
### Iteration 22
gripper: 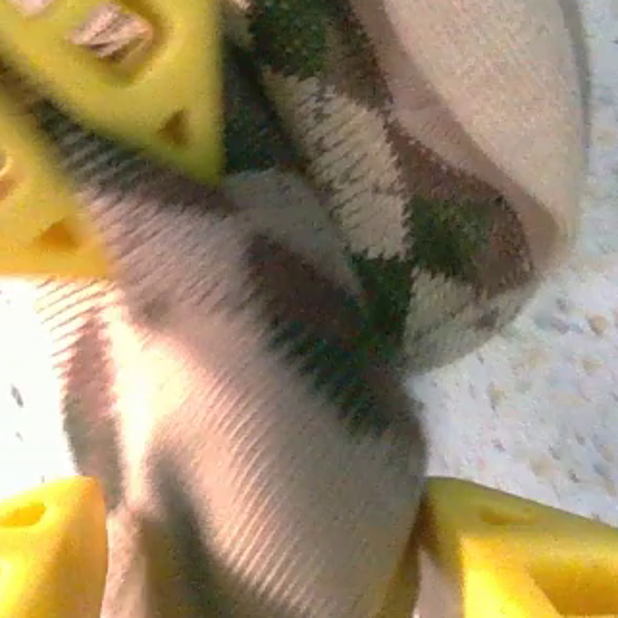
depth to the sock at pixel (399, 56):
0.11 m

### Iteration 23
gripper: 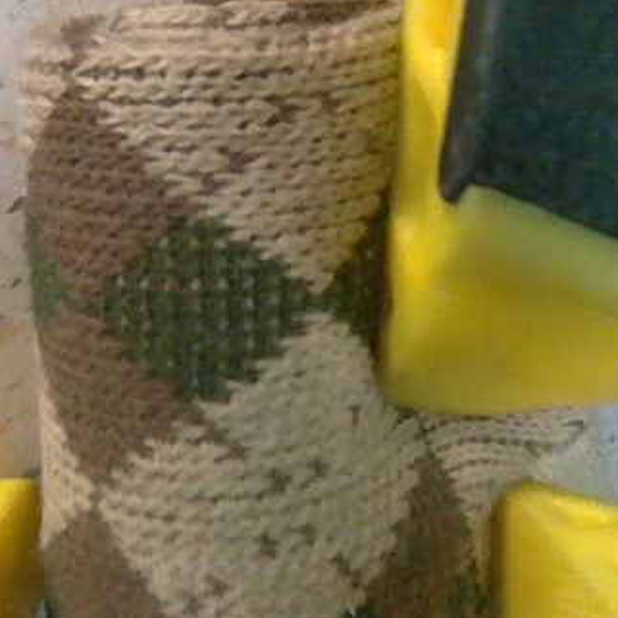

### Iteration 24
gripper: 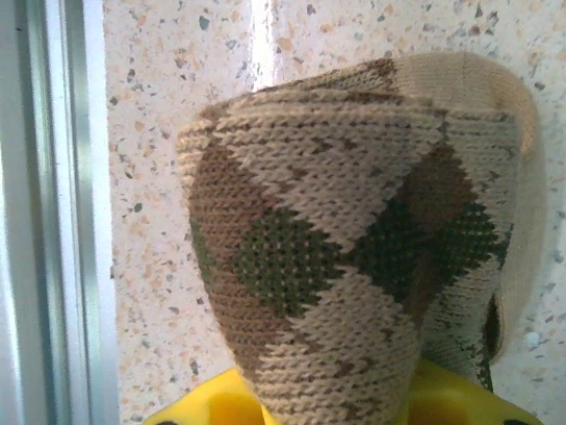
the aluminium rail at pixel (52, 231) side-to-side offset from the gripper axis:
left: 0.10 m
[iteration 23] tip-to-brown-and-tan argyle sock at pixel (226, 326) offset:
left: 0.00 m / up: 0.04 m / back: 0.01 m
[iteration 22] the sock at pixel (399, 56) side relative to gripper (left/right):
right
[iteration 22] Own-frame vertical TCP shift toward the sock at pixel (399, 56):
up
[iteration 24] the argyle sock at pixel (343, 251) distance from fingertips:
0.05 m
